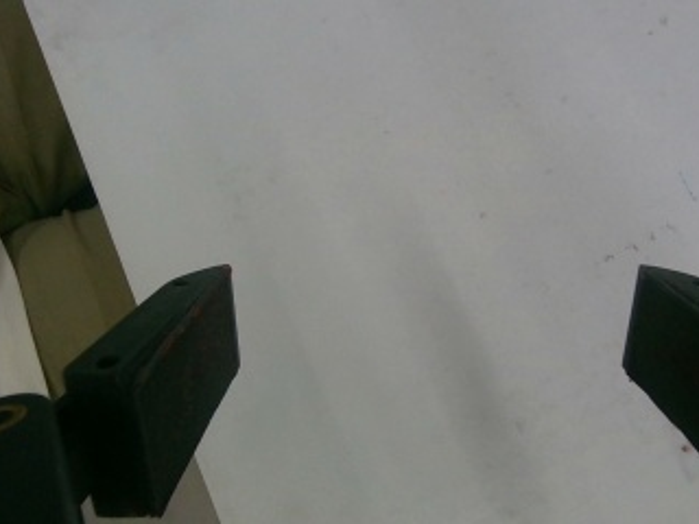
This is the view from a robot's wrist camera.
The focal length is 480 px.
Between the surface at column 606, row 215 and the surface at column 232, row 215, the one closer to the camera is the surface at column 606, row 215.
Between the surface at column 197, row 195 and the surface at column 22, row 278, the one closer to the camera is the surface at column 197, row 195.
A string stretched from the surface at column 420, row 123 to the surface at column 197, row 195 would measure eleven centimetres.
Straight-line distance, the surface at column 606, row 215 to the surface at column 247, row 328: seventeen centimetres.
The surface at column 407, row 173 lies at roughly twenty-one centimetres from the camera.
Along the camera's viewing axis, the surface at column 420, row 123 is twenty-two centimetres out.
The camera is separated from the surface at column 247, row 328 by twenty-two centimetres.
